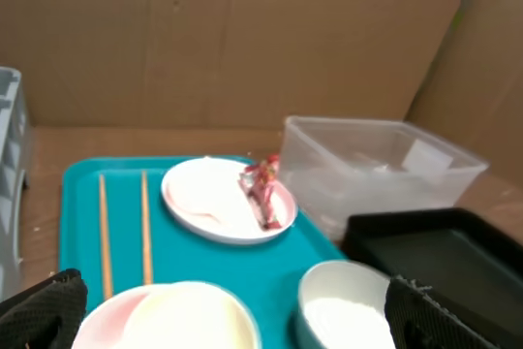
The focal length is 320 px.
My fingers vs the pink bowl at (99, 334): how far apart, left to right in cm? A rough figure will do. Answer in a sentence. The left/right displacement of the pink bowl at (99, 334) relative to the tool tip is 9 cm to the left.
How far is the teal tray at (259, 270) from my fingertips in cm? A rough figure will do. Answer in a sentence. The separation between the fingertips and the teal tray measures 27 cm.
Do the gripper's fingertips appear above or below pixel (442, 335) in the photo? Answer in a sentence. In the photo, the gripper's fingertips are above pixel (442, 335).
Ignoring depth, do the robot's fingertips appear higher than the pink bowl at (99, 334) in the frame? Yes.
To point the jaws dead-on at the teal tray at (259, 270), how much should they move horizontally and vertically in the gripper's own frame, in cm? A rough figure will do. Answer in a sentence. To line the gripper up with the teal tray at (259, 270) in its own frame, it should move 2 cm to the right and 18 cm down.
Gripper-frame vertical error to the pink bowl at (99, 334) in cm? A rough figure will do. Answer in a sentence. In the wrist view, the vertical jog that puts the tool tip in line with the pink bowl at (99, 334) is 11 cm down.
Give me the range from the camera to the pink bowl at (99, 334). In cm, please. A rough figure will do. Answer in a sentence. In camera coordinates, the pink bowl at (99, 334) has a depth of 20 cm.
